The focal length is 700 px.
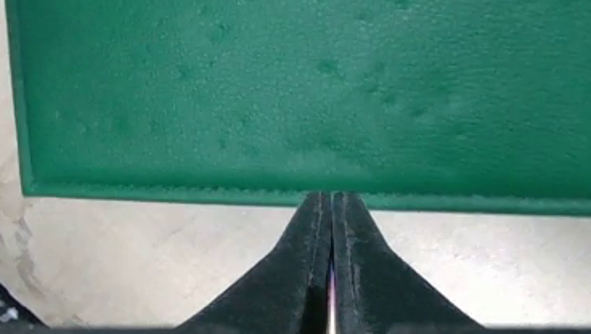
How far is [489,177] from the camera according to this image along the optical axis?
184 millimetres

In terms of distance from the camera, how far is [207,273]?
32.7 centimetres

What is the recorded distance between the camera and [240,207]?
314 mm

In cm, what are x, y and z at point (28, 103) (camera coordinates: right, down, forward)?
(-8.6, -2.1, 23.1)

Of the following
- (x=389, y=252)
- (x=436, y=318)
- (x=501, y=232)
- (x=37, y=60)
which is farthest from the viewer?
(x=501, y=232)

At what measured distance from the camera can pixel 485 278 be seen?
0.918 feet

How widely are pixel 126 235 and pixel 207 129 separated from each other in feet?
0.482

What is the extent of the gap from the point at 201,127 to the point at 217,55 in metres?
0.022

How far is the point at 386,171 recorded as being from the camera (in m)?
0.193

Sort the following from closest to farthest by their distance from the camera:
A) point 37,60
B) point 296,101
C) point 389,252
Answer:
point 389,252, point 296,101, point 37,60

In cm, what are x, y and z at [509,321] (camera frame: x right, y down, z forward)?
(8.7, 6.2, 28.0)

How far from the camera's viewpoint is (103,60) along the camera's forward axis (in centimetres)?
21.7

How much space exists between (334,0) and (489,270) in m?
0.142

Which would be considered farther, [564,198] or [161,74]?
[161,74]

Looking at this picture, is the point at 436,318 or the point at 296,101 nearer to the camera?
the point at 436,318

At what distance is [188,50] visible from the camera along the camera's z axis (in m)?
0.207

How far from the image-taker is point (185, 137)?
213 millimetres

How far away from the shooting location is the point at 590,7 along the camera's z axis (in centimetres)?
16.7

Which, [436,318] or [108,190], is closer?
[436,318]

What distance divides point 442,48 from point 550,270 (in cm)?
13.0

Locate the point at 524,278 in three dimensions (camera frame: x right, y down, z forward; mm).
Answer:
(91, 44, 274)
